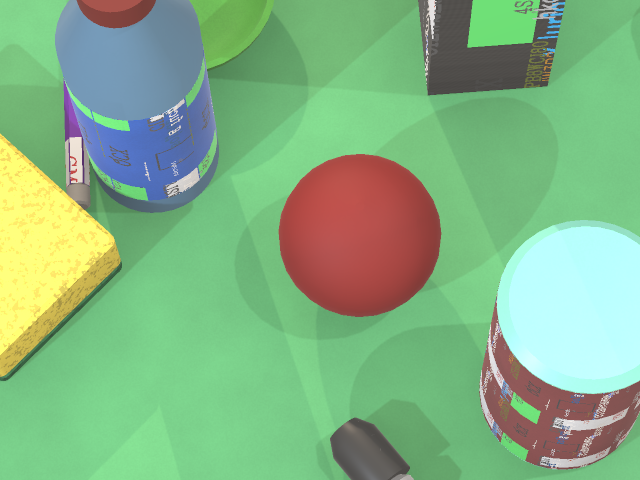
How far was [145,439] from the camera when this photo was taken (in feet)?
2.814

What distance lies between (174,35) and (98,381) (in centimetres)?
16.8

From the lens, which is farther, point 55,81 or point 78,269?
point 55,81

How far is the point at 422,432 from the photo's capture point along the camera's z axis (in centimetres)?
85.7

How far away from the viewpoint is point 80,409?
2.830ft

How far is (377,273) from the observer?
0.822 m

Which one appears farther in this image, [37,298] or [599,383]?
[37,298]

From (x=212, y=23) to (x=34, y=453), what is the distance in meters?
0.206

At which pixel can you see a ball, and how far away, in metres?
(359,235), 0.818 metres

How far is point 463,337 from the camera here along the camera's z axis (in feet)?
2.856

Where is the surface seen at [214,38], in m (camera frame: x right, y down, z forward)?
(-0.047, -0.089, 0.916)

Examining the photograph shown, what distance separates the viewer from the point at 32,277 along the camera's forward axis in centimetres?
84.7

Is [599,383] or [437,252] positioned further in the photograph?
[437,252]

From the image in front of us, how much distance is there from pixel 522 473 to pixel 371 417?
2.60 inches

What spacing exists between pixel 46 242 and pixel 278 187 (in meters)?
0.106

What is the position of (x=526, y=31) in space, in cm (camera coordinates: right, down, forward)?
(8.5, -8.6, 85.5)

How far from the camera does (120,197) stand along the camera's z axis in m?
0.885

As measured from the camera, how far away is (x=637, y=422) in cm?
85.7
